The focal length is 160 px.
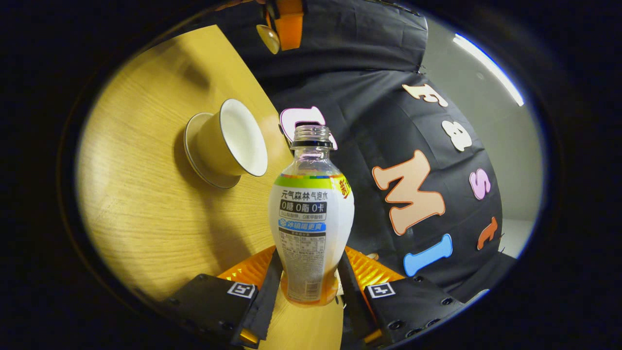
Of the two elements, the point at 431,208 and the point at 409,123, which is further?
the point at 409,123

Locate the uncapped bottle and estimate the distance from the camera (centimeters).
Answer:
[310, 218], 8.8 centimeters

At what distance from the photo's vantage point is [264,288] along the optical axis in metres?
0.068

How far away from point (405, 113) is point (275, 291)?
1046mm

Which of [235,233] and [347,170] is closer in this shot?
[235,233]

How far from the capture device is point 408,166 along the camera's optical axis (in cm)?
68.4

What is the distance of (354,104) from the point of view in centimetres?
83.4

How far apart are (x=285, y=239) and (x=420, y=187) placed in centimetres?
78.7

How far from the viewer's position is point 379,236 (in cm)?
63.6

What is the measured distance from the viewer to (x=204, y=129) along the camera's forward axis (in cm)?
12.2

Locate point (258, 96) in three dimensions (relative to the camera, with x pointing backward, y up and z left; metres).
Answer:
(-0.522, 0.382, 0.219)

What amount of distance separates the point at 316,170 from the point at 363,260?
0.091m

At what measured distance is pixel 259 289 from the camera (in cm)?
6.7

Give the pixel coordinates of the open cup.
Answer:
[228, 143]

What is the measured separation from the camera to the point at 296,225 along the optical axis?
9.0 cm

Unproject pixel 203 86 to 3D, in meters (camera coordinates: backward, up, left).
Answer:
(-0.173, 0.184, 0.190)

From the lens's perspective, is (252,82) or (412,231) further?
(412,231)

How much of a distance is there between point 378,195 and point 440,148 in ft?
1.726

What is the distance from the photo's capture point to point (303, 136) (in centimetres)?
10.7
